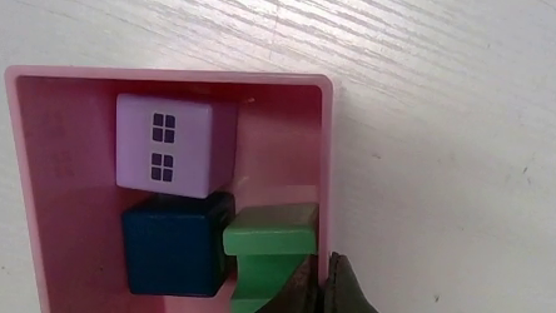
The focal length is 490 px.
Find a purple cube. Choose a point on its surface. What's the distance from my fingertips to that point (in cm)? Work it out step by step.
Where the fingertips would meet: pixel (326, 267), depth ≈ 14.9 cm
Purple cube: pixel (175, 145), depth ≈ 14.6 cm
Ahead = object depth - fingertip depth = 14.6 - 14.9 = -0.3 cm
Right of the fingertips ≈ -4.5 cm
Down from the fingertips ≈ -3.7 cm
Straight-line distance = sqrt(ahead^2 + right^2 + down^2) = sqrt((-0.3)^2 + (-4.5)^2 + (-3.7)^2) = 5.8 cm
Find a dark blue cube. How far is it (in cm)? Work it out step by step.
Pixel: (175, 256)
Edge pixels: (125, 244), (222, 244)
Apparent size = 222 - 125 = 97 px
Physical size ≈ 3.0 cm
Depth = focal length * physical size / apparent size = 490 * 3.0 / 97 = 15.2 cm
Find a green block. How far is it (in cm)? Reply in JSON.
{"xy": [264, 229], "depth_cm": 15.7}
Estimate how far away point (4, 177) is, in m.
0.181
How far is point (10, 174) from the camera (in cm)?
18.1
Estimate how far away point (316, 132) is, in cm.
17.9
